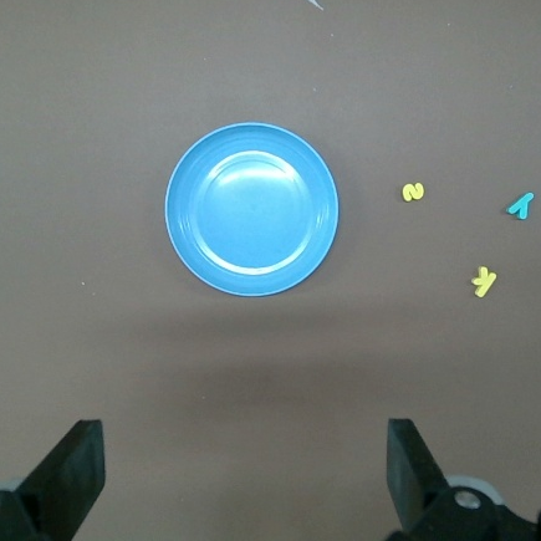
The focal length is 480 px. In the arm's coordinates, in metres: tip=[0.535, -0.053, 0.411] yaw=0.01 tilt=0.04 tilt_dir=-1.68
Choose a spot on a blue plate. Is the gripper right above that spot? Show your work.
Blue plate: at (253, 210)
Spot straight below the gripper: (270, 257)
Error right in the picture ~ -0.020 m
Error up in the picture ~ 0.055 m
Picture right, in the arm's axes = (cos(yaw), sin(yaw)) = (cos(0.01), sin(0.01)) = (1.000, 0.010)
Picture up, in the arm's axes = (-sin(yaw), cos(yaw)) = (-0.010, 1.000)
Move = error right * picture right + error up * picture up = -0.020 * (1.000, 0.010) + 0.055 * (-0.010, 1.000) = (-0.021, 0.055) m
Target = tip + move = (0.535, -0.053) + (-0.021, 0.055) = (0.514, 0.002) m
Distance to move = sqrt((-0.021)**2 + 0.055**2) = 0.059 m
Lined up (within 0.02 m)? 0.059 >= 0.02, so no
